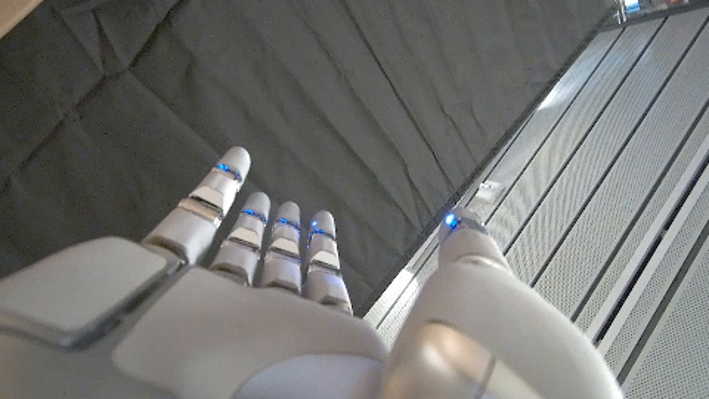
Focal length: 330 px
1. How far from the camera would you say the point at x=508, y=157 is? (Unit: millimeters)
The depth is 2062 mm.
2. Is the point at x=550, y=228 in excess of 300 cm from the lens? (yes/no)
No.
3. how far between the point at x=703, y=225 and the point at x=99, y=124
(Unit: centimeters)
Straight line: 181.9 cm.
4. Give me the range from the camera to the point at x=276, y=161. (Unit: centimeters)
About 69.1 cm from the camera.
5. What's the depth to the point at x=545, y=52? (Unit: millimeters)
1007 mm from the camera.
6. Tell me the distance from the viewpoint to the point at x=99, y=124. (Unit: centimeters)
Looks like 51.5 cm.
